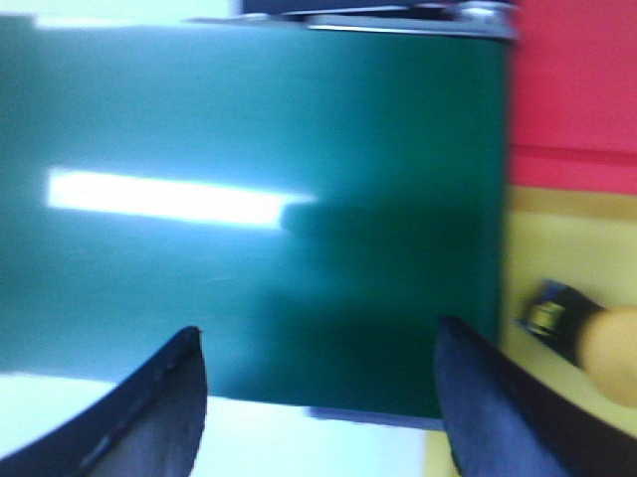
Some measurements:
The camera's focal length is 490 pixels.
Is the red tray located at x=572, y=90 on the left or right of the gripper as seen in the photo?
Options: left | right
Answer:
right
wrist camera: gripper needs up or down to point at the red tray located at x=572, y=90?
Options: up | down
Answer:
up
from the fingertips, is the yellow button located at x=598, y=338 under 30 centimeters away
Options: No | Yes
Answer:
Yes
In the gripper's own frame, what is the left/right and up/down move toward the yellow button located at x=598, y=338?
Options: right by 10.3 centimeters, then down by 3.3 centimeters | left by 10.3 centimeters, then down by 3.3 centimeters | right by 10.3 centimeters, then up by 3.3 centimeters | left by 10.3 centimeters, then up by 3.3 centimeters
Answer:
right by 10.3 centimeters, then down by 3.3 centimeters
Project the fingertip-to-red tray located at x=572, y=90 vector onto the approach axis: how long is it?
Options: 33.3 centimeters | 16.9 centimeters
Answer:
16.9 centimeters
